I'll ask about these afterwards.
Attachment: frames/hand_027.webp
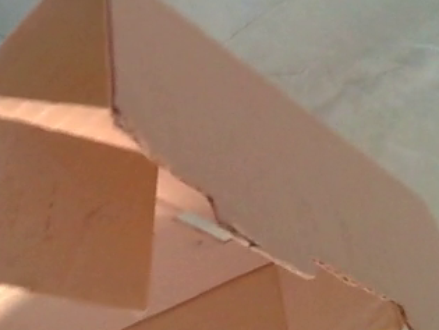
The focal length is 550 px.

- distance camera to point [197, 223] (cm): 14.7
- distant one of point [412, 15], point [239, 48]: point [239, 48]
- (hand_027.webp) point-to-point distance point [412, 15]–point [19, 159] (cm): 13.4
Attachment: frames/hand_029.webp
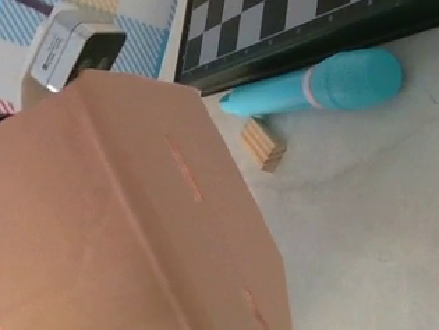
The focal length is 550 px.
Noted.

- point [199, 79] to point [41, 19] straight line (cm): 32.7
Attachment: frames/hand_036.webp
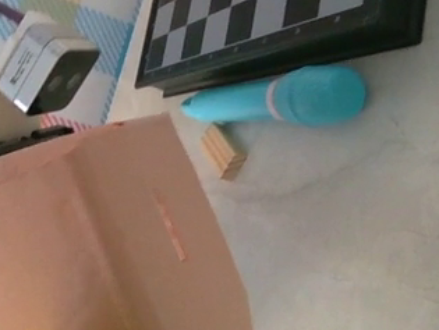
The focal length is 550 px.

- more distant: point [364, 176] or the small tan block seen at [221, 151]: small tan block seen at [221, 151]
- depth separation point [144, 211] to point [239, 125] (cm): 41.9
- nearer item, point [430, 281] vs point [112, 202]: point [112, 202]
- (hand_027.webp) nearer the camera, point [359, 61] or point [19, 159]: point [19, 159]
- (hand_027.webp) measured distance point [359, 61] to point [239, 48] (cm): 4.5
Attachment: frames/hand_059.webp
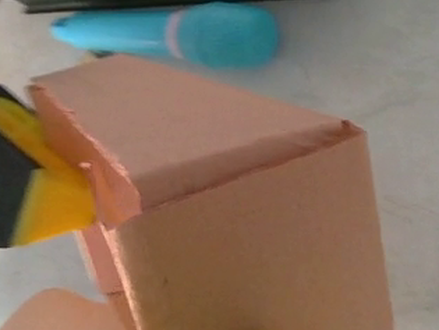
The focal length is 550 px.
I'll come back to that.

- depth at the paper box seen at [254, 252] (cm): 9.8
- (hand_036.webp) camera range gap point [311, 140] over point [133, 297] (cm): 35.5
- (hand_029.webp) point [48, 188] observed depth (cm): 9.9
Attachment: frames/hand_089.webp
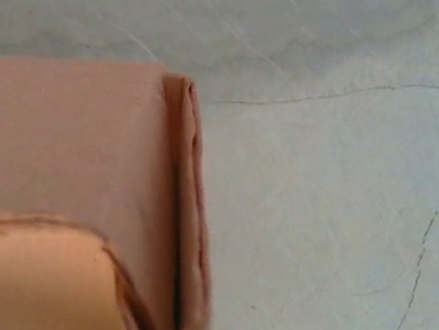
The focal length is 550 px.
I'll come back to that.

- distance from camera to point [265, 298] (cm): 18.6
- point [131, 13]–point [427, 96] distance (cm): 10.4
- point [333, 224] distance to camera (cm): 18.9
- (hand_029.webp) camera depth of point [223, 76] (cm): 57.9
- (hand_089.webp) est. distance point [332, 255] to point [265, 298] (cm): 2.7
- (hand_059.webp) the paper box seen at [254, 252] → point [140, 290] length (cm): 2.1
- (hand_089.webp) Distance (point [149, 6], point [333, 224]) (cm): 9.4
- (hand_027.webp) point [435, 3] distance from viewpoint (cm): 17.4
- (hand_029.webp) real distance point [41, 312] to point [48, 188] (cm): 2.4
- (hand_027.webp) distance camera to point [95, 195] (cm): 10.0
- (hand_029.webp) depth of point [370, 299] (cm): 40.0
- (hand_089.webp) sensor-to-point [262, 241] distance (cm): 18.1
